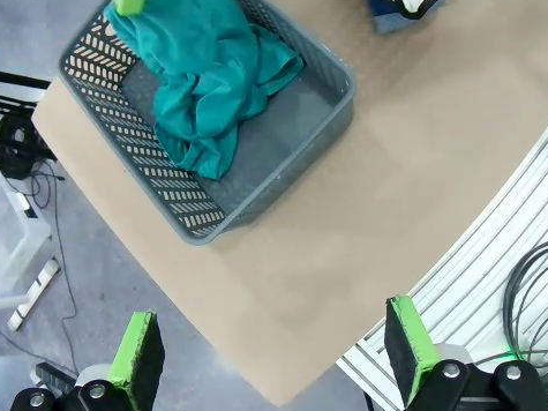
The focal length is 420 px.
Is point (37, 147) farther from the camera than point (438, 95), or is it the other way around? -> point (37, 147)
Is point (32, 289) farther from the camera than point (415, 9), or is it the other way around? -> point (32, 289)
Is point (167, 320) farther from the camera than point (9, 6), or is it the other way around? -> point (9, 6)
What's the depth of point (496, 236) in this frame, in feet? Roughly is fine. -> 2 feet
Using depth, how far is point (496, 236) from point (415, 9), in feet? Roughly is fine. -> 1 foot
